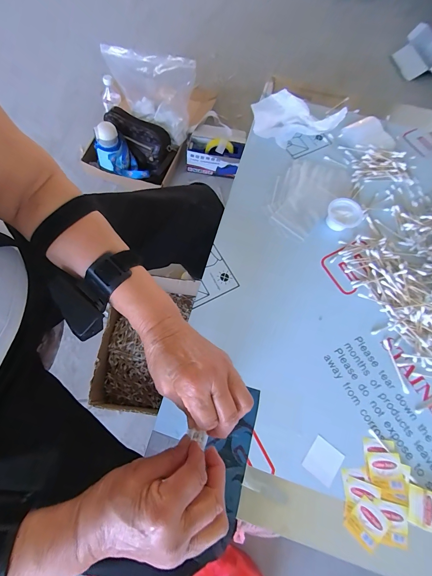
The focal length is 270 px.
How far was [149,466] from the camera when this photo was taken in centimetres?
23.8

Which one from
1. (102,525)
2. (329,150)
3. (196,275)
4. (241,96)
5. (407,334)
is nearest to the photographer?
(102,525)

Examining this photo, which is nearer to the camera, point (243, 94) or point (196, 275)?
point (196, 275)

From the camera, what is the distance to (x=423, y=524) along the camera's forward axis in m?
0.351

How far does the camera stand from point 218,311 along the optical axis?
0.419 metres

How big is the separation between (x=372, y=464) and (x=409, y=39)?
1786mm

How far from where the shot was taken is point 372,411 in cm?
39.5

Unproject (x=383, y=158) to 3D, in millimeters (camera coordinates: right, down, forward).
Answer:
(298, -238, 529)

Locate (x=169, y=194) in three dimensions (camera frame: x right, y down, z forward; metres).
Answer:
(-0.076, -0.148, 0.419)

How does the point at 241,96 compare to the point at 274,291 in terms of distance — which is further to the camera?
the point at 241,96

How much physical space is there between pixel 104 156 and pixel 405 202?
2.790 feet

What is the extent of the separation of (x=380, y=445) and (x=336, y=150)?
0.493 metres

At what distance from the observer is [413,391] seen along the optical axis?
1.347ft

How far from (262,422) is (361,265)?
286mm

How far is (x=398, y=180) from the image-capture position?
52.5 centimetres

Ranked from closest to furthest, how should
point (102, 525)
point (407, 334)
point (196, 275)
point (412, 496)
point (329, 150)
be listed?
1. point (102, 525)
2. point (412, 496)
3. point (407, 334)
4. point (329, 150)
5. point (196, 275)

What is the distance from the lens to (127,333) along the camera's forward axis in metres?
0.743

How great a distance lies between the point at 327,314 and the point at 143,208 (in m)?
0.330

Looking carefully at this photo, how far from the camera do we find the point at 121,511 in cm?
20.5

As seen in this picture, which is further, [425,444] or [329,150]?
[329,150]

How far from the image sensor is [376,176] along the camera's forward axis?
0.524 metres

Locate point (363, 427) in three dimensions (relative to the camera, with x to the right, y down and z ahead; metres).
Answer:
(0.190, 0.182, 0.388)

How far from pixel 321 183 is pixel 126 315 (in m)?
0.431
